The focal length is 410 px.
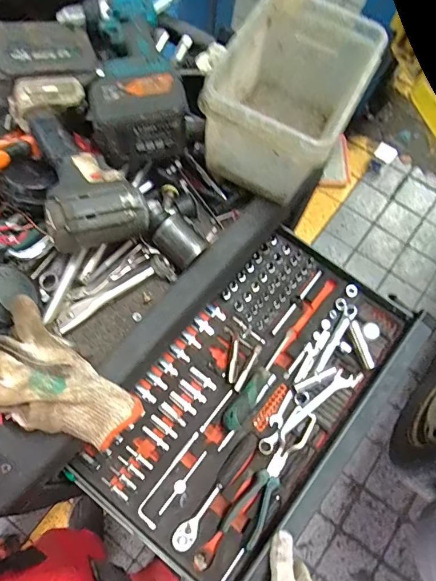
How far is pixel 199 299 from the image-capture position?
533 millimetres

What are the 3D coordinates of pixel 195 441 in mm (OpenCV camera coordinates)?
(-36, 235, 609)

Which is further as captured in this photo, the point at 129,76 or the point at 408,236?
the point at 408,236

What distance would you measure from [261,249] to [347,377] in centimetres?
26.0

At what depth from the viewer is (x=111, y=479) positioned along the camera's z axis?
0.567 meters

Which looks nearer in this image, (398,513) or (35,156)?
(35,156)

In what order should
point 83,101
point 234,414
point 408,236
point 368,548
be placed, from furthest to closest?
point 408,236
point 368,548
point 234,414
point 83,101

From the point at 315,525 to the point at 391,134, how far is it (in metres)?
1.491

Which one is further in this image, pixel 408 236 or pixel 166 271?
pixel 408 236

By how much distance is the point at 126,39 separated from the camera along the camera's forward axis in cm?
58.1

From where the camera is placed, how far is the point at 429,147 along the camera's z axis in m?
1.725

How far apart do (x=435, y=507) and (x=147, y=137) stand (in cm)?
87.5

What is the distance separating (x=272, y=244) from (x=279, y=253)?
22 mm

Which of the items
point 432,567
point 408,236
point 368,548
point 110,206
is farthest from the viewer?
point 408,236

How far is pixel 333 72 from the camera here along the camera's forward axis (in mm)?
567

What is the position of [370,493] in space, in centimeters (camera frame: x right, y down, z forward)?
(48.5, 65.4, 128.8)

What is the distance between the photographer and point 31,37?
0.478 metres

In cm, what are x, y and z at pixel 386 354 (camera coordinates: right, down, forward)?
(26.9, 10.7, 67.4)

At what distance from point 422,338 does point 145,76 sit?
1.772 ft

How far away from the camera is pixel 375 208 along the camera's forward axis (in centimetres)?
164.5

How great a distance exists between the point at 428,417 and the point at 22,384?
1120mm

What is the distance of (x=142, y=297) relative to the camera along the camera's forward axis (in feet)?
1.718

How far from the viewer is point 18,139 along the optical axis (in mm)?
501
